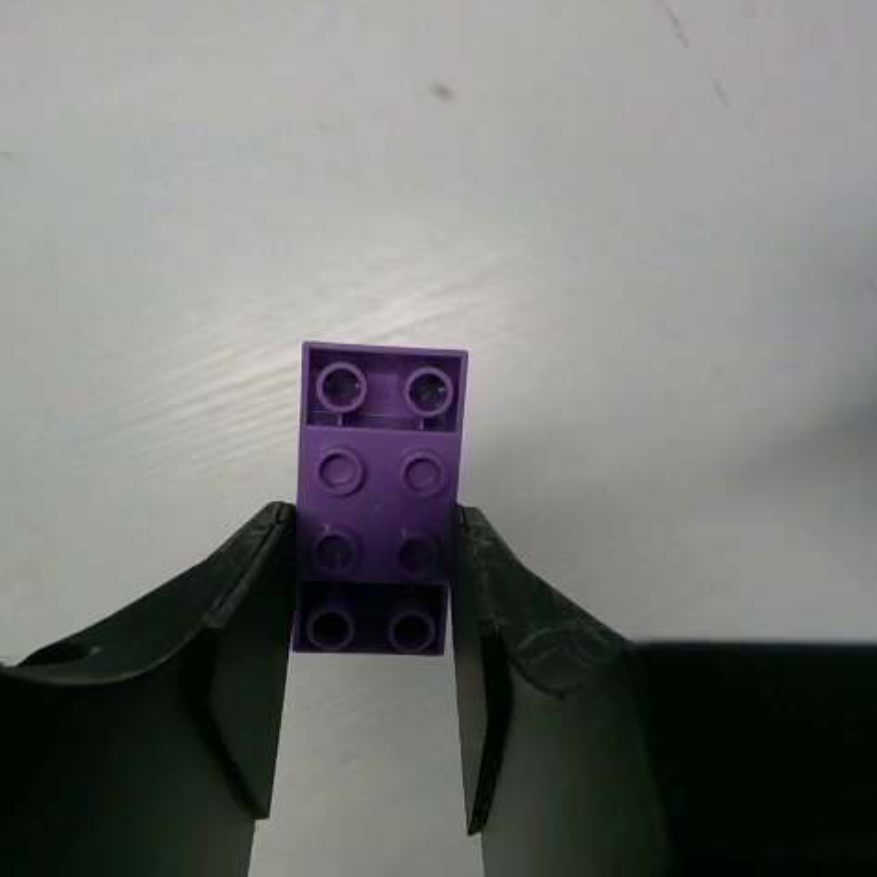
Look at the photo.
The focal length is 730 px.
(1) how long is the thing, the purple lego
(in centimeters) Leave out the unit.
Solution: 6.0
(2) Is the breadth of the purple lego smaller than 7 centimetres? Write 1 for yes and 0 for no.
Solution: 1
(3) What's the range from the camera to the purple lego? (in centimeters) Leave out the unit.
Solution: 14.1
